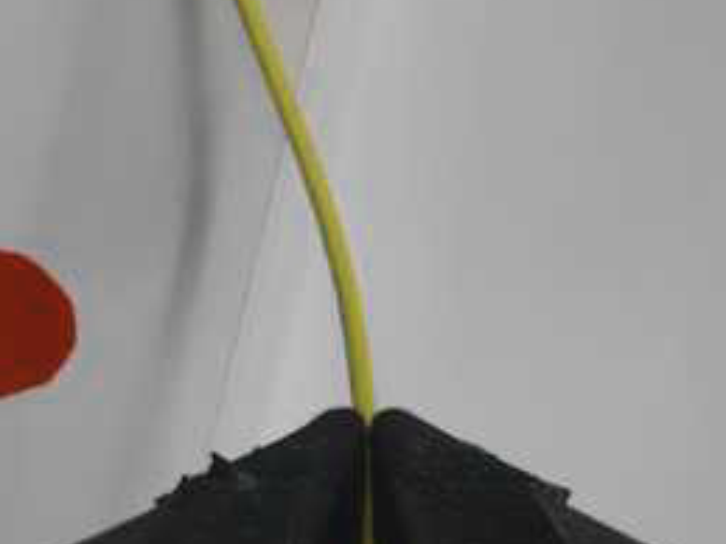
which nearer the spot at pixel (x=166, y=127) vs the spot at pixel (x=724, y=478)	The spot at pixel (x=166, y=127)
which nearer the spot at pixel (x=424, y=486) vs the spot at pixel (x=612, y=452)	The spot at pixel (x=424, y=486)
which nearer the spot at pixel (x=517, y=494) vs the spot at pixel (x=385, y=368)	The spot at pixel (x=517, y=494)
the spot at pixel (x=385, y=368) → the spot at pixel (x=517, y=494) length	4 in
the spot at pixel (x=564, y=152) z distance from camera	9 in
